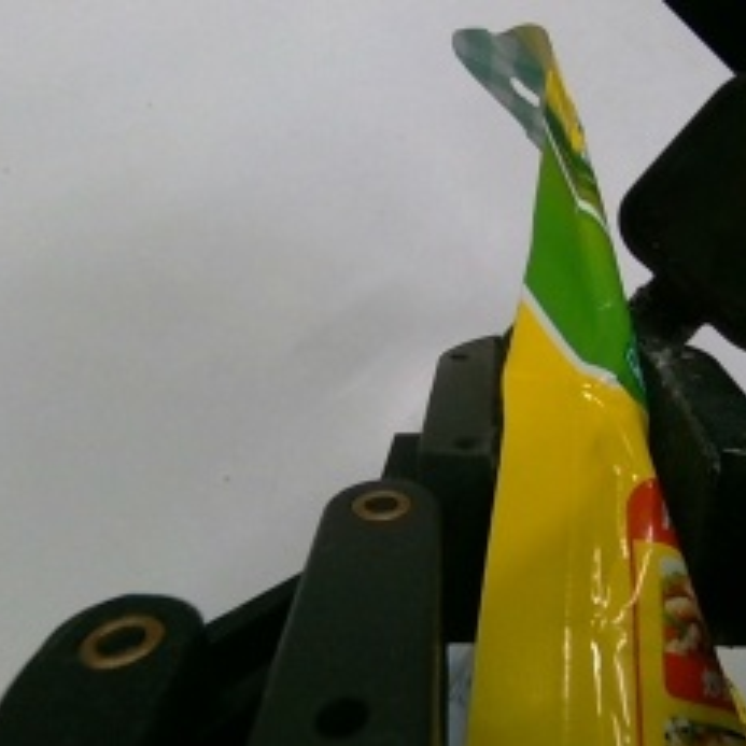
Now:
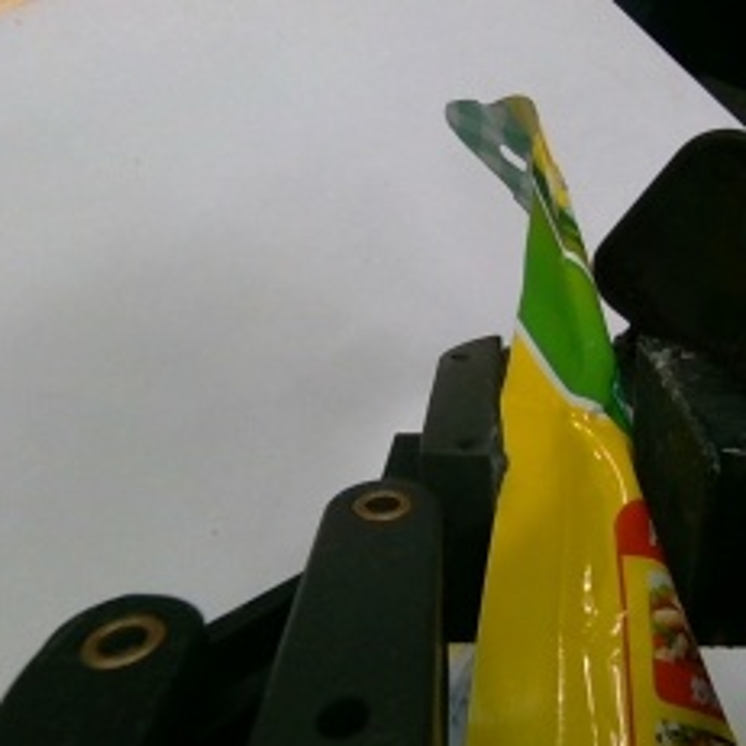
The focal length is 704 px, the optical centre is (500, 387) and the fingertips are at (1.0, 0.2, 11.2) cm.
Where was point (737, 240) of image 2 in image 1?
out of view
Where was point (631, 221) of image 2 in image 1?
[661, 164]
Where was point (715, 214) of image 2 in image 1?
out of view
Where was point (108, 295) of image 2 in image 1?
[113, 245]
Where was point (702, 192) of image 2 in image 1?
[736, 134]
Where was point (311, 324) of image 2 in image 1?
[320, 275]
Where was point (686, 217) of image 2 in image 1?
[718, 162]
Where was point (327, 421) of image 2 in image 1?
[336, 375]
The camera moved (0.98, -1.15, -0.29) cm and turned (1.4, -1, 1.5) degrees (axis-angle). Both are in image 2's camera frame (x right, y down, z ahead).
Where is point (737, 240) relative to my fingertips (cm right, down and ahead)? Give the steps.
Same point in image 1: out of view, so can't triangulate
Depth ≈ 19.1 cm
Right of the camera = (x - centre x) × depth / focal length = (737 - 500) × 19.1 / 704 = 6.4 cm
Down from the camera = (y - centre y) × depth / focal length = (240 - 387) × 19.1 / 704 = -4.0 cm
Offset = (right, down, depth) - fingertips = (6.4, -4.0, 19.1) - (1.0, 0.2, 11.2) = (5.4, -4.2, 7.9) cm
Would the fingertips close on that exact spot? no
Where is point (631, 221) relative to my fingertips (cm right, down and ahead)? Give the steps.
Same point in image 1: (661, 164)
Lens distortion: small
Corrected for the turn = (661, 164) rotated by (-1.4, 1, -1.5) degrees = (667, 178)
Shift in y = 178 - 221 = -43 px
Pixels from centre = 178 - 387 = -209 px
Depth = (focal length × move down - pixels from centre × move ahead) / shift = (704 × (-1.15) - (-209) × (-0.29)) / (-43) = (-809.6 - 60.61) / (-43) = -870.21 / (-43) = 20.2 cm
Right of the camera = (x - centre x) × depth / focal length = (631 - 500) × 20.2 / 704 = 3.8 cm
Down from the camera = (y - centre y) × depth / focal length = (221 - 387) × 20.2 / 704 = -4.8 cm
Offset = (right, down, depth) - fingertips = (3.8, -4.8, 20.2) - (1.0, 0.2, 11.2) = (2.8, -5.0, 9.0) cm
Would the fingertips close on that exact spot? no
